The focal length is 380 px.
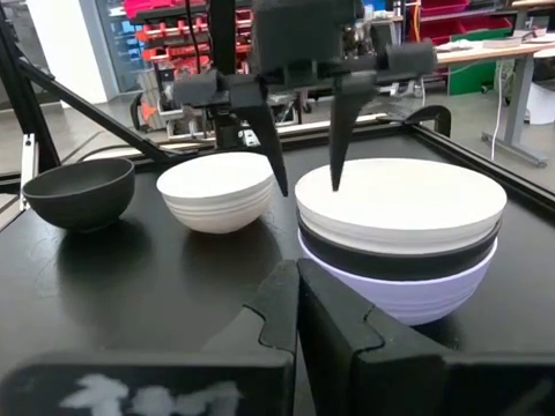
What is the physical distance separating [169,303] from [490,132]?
3160 mm

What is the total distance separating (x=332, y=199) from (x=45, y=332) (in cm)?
28.0

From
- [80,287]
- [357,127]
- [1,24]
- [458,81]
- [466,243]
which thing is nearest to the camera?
[466,243]

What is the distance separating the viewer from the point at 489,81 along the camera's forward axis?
3800 millimetres

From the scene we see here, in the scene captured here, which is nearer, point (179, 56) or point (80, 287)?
point (80, 287)

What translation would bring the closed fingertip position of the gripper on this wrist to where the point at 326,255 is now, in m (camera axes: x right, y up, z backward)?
(0.031, -0.016, -0.166)

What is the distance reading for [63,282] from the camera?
0.388 meters

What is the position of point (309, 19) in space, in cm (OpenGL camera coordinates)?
(1.9, 11.3, -22.4)

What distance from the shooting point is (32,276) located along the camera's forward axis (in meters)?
0.403

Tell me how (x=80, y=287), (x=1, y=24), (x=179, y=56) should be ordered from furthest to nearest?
(x=179, y=56) > (x=1, y=24) > (x=80, y=287)

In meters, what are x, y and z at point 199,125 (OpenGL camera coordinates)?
(-0.452, 0.477, -2.142)

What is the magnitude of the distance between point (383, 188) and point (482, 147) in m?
2.731

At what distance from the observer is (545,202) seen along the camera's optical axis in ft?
1.435

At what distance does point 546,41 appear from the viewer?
7.470 feet

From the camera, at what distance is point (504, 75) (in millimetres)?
2810

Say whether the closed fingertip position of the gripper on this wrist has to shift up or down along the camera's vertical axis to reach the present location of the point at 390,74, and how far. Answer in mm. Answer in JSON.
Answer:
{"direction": "up", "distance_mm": 115}

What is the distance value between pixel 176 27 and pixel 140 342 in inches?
77.26

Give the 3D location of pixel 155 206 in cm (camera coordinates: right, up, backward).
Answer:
(-17.7, 0.2, -53.3)

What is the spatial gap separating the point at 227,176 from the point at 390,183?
256 mm

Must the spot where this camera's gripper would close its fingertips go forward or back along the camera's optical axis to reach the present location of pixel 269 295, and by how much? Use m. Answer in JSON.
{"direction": "back", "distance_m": 0.031}

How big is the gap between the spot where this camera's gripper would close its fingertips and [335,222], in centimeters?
15.1

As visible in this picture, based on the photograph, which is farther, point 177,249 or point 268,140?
point 177,249

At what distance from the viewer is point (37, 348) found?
307mm

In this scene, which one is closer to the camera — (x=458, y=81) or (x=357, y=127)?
(x=357, y=127)

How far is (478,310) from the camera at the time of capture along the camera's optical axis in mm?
299

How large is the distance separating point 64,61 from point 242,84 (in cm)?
554.9

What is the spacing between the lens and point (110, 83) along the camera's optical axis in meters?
5.031
